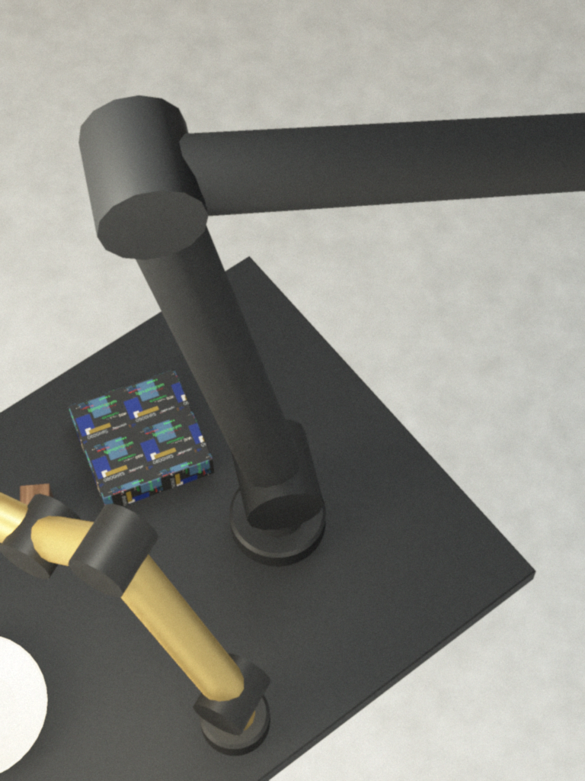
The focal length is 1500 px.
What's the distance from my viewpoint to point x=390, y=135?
1.22 m.
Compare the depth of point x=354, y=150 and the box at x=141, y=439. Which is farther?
The box at x=141, y=439.
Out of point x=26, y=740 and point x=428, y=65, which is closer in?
Point x=26, y=740.
